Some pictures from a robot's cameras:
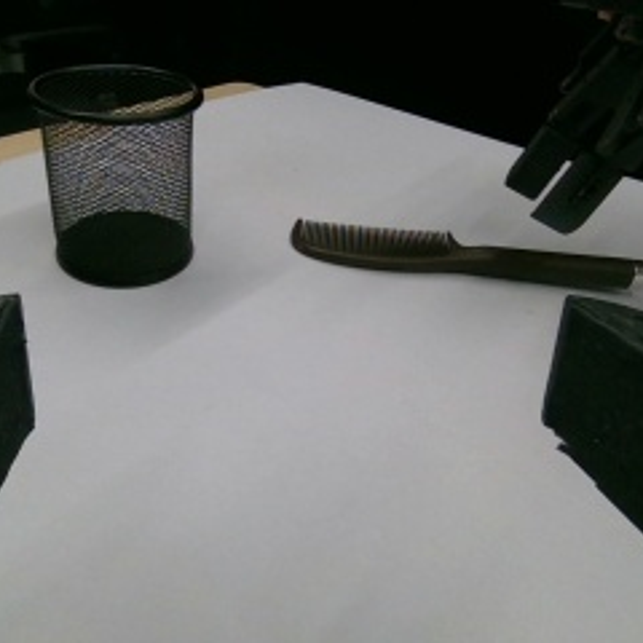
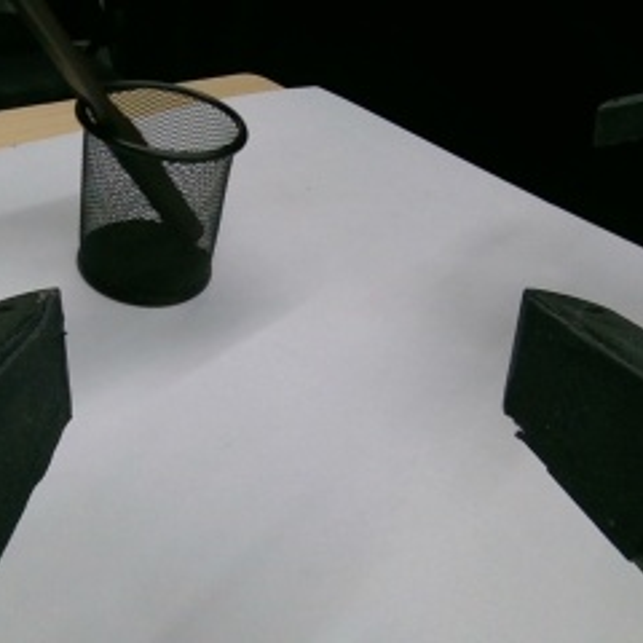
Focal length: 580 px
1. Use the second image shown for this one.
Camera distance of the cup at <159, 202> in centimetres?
roughly 30 cm
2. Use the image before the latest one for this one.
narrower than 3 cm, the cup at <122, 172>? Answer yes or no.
no
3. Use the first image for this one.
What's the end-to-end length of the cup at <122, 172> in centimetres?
roughly 13 cm
